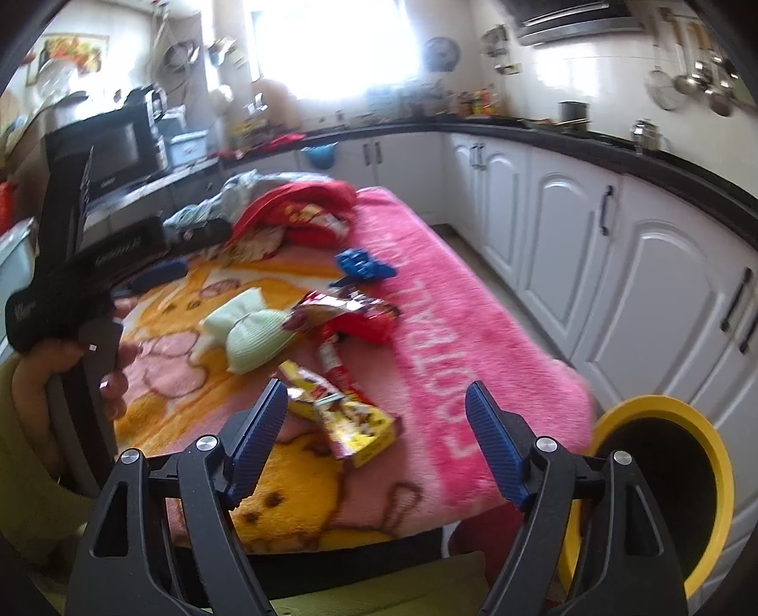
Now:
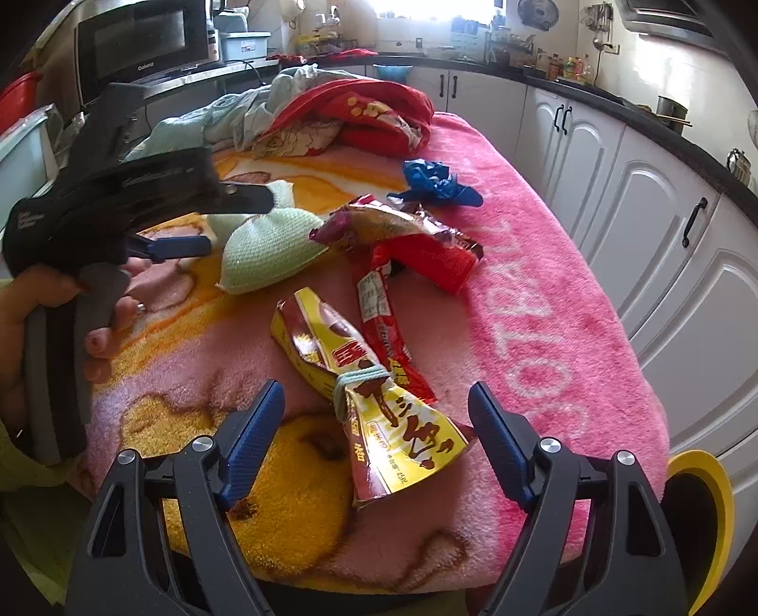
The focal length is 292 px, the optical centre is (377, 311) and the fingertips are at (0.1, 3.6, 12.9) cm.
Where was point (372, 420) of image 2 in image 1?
[340, 423]
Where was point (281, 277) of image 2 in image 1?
[269, 357]
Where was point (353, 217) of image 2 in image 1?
[305, 311]
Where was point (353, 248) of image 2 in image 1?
[310, 330]
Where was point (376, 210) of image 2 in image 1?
[318, 305]
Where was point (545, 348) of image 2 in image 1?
[453, 362]
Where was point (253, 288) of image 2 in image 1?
[252, 368]
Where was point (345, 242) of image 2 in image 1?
[304, 328]
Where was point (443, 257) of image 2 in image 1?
[368, 322]
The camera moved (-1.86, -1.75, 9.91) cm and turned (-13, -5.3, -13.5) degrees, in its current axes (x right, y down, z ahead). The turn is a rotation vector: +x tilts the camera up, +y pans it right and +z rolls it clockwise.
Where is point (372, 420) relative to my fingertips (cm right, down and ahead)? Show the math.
Match in image 1: (340, 423)
Lens distortion: small
Corrected for the turn = (340, 423) rotated by (13, 5.3, 13.5) degrees = (352, 344)
Disparity in y = 344 - 420 = -76 px
Pixels from centre = 344 - 311 = 33 px
Depth = (focal length × move down - pixels from centre × move ahead) / disparity = (292 × (-1.75) - 33 × 9.91) / (-76) = (-511 - 327.03) / (-76) = -838.03 / (-76) = 11.0 cm
Right of the camera ≈ -0.2 cm
Down from the camera ≈ 4.4 cm
Offset = (right, down, depth) - fingertips = (-0.2, 4.4, 11.0) - (0.1, 3.6, 12.9) = (-0.3, 0.8, -1.9) cm
Would closing now pinch that exact spot? yes
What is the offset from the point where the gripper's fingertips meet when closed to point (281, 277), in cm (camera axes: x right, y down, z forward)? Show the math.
Match in image 1: (269, 357)
Lens distortion: too large to triangulate
Estimated depth ≈ 17.7 cm
Right of the camera ≈ -6.0 cm
Down from the camera ≈ -2.1 cm
Offset = (right, down, depth) - fingertips = (-6.0, -2.1, 17.7) - (0.1, 3.6, 12.9) = (-6.1, -5.7, 4.8) cm
Would closing now pinch that exact spot? no
